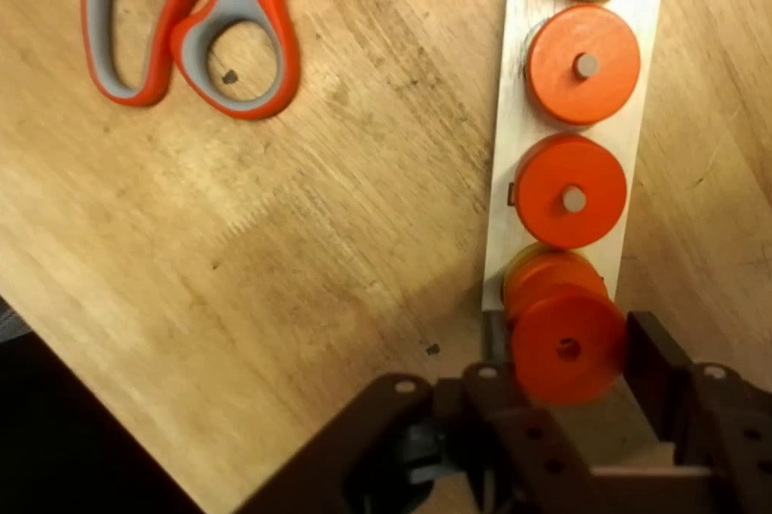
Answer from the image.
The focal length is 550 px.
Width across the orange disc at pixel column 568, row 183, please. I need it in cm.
About 3.8 centimeters.

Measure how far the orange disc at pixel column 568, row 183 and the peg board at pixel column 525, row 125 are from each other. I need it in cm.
It's about 3.5 centimeters.

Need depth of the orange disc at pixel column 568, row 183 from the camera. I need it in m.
Roughly 0.185 meters from the viewpoint.

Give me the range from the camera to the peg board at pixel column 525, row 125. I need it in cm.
It's about 20.5 centimeters away.

